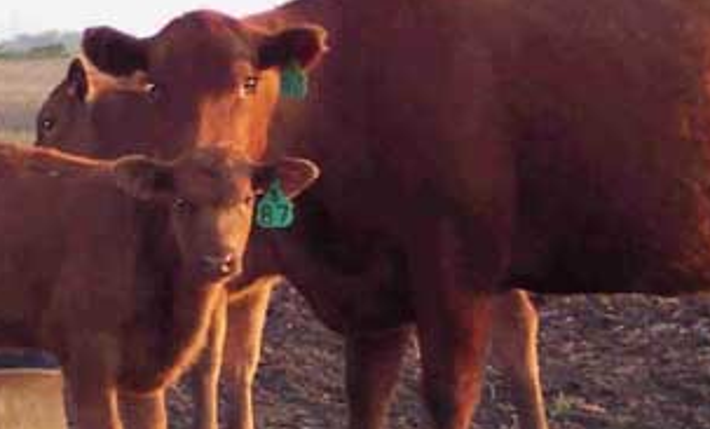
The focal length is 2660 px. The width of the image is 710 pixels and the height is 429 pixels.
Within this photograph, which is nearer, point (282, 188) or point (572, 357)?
point (282, 188)

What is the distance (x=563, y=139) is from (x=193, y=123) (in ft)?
4.83

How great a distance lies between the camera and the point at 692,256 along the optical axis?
10217 mm

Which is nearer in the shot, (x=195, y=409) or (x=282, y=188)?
(x=282, y=188)

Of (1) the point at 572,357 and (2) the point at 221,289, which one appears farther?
(1) the point at 572,357

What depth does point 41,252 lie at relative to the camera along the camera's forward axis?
8.88 metres

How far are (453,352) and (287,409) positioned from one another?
3147mm

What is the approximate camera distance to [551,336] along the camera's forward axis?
14868 millimetres

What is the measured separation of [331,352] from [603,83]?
446cm

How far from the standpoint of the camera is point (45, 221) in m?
8.92

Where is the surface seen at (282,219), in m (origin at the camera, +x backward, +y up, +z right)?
(-8.81, -0.02, -0.24)

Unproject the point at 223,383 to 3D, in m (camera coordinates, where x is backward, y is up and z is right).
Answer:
(-11.50, -0.73, -0.57)

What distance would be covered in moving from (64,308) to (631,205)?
2.42 meters

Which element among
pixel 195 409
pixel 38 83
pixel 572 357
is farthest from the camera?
pixel 38 83

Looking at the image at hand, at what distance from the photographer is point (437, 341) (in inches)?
384

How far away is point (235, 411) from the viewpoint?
11.1m

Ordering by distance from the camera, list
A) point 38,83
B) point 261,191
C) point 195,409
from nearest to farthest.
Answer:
point 261,191, point 195,409, point 38,83

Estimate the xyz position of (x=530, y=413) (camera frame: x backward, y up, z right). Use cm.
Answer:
(-1095, -82, 72)

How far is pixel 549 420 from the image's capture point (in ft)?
41.2

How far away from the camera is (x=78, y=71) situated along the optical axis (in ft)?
38.7

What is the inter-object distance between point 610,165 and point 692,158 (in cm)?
34

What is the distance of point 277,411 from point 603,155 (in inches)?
128

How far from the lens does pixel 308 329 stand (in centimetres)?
1490
